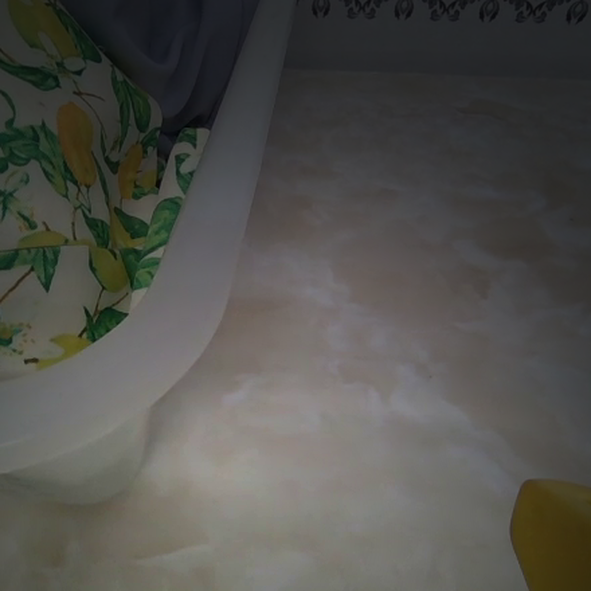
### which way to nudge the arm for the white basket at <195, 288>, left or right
left

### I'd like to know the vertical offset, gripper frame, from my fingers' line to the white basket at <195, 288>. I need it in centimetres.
up: 3.0

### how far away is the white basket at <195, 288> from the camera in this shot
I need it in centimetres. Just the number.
10.4

